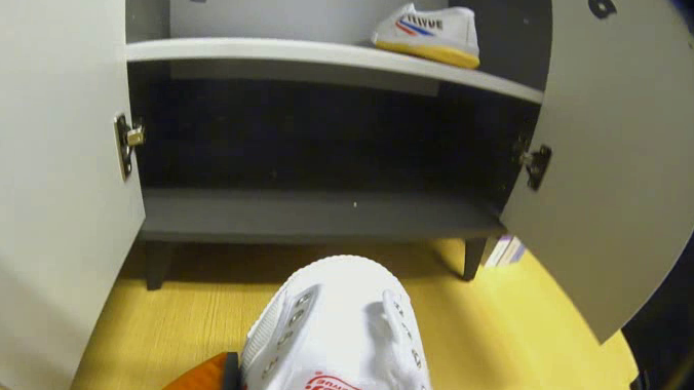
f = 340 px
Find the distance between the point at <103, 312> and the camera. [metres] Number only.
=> 0.301
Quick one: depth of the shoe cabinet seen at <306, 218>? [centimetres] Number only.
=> 37.2
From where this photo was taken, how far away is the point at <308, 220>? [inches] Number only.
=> 14.5
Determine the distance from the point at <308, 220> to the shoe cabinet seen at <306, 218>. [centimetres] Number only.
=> 0.5
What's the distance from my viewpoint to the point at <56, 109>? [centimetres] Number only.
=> 12.7
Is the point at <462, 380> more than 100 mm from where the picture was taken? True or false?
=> true
